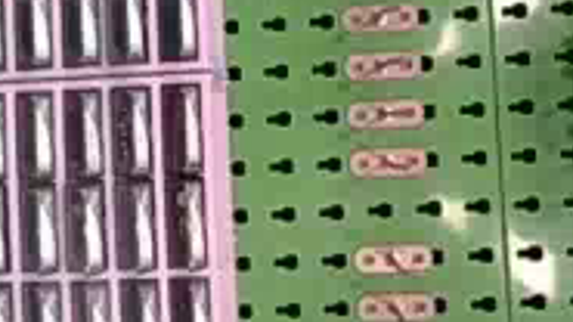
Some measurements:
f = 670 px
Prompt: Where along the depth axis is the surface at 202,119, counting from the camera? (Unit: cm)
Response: 55.1cm.

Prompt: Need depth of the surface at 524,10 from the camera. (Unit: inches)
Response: 28.0in.

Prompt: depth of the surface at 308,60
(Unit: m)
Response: 0.698m.

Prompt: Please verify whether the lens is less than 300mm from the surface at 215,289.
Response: No.

